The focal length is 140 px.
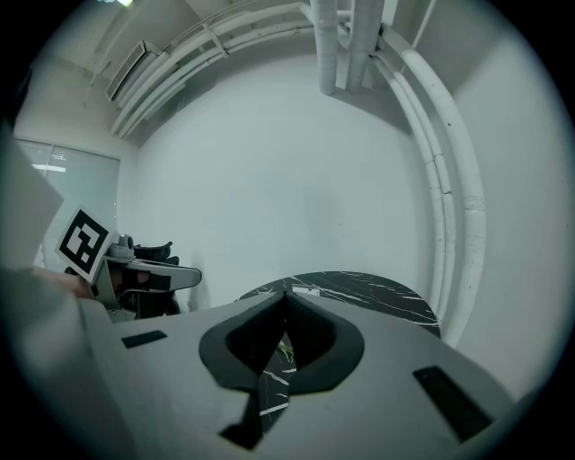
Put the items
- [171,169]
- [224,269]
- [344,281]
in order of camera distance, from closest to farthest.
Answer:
[344,281] < [224,269] < [171,169]

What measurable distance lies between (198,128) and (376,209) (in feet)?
5.669

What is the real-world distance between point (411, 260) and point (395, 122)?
96.3cm

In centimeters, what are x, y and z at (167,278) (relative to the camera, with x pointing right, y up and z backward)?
(-14.6, -6.1, -12.8)

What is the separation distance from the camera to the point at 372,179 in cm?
73.5

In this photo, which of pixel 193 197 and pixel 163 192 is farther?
pixel 163 192

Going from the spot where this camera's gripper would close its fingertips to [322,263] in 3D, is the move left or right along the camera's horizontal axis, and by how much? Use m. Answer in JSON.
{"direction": "right", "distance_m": 0.224}

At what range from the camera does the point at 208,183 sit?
3.308 ft

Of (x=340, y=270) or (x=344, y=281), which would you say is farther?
(x=340, y=270)

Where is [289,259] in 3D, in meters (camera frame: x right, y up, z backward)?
(0.013, -0.204, -0.877)

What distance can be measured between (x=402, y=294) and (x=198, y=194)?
4.879ft

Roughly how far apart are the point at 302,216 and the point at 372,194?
1.507 ft

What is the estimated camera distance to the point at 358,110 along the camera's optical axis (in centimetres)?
71.6

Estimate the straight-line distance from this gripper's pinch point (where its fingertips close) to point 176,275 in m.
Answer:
0.138

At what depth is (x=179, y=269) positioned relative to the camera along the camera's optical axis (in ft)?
0.472

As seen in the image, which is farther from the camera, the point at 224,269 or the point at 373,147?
the point at 224,269

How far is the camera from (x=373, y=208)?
2.440 feet

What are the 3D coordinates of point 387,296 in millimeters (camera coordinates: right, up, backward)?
(389, -268, -426)

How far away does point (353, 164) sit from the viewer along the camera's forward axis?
757 mm

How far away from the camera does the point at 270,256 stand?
906mm

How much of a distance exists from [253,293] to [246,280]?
0.320 m

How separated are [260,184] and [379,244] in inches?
34.35

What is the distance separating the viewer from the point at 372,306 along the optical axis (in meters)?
0.403

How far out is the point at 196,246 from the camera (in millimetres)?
1068

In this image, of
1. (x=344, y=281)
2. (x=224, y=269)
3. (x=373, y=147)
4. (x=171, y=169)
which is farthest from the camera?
(x=171, y=169)

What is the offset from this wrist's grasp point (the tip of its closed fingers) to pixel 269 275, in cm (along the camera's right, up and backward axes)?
(-12.4, -27.8, -81.0)

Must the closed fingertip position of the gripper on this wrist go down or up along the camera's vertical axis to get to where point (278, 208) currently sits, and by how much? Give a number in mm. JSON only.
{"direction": "up", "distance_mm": 179}
